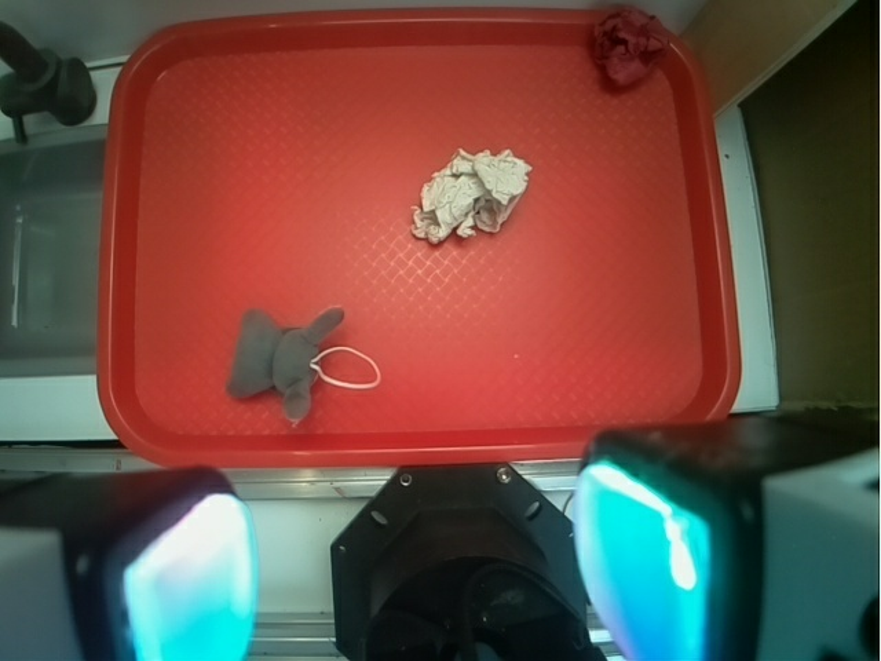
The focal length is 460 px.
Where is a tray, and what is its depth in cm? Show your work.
Pixel: (249, 165)
Edges: (101, 245), (725, 231)
Size in the image = sqrt((725 - 101)^2 + (245 - 231)^2) = 624 px
Real size ≈ 41.2 cm
Depth = focal length * real size / size in the image = 460 * 41.2 / 624 = 30.4 cm
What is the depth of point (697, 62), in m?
0.302
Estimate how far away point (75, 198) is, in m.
0.305
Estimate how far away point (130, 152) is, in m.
0.296
